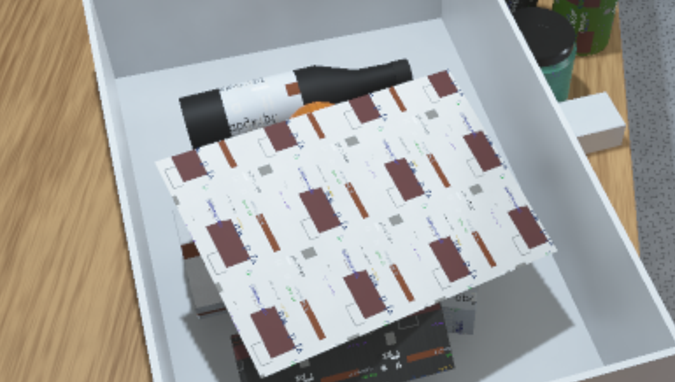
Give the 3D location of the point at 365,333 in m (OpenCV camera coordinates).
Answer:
(0.024, 0.122, 0.921)

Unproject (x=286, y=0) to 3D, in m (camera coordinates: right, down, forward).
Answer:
(-0.056, -0.214, 1.239)

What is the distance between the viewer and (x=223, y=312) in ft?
3.456

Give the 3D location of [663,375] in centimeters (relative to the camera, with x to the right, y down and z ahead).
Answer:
(26.2, 14.9, 84.3)

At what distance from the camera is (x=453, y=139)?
100.9 cm

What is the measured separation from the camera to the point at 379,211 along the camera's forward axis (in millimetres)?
957

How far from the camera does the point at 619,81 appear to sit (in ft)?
4.079

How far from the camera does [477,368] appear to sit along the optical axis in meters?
1.007

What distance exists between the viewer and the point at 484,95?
1203 millimetres

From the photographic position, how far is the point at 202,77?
126.3 centimetres

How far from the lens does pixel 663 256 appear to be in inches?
80.88

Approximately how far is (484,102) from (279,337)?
1.460ft

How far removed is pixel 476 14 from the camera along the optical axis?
1169 millimetres
